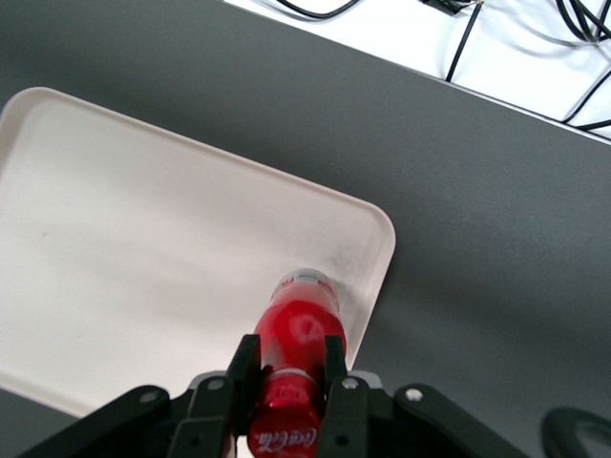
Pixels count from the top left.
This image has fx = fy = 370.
[request] what depth is the coke bottle at <289, 382> at
Give it in cm. Reply in plain English.
[reply] Maybe 12.4 centimetres.
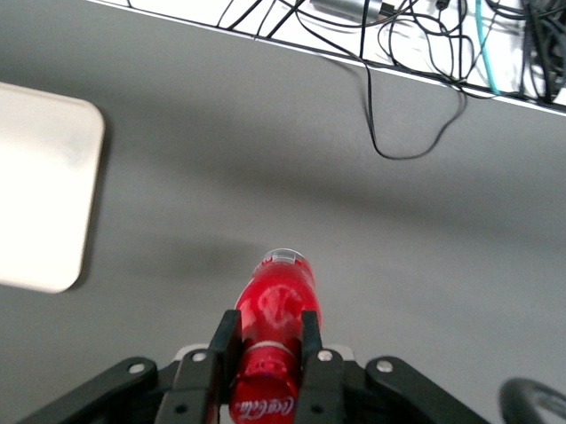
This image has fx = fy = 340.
[request] what depth is the bottle at <279, 304> at
Give it in cm. Reply in plain English.
[reply] Maybe 15.5 centimetres.
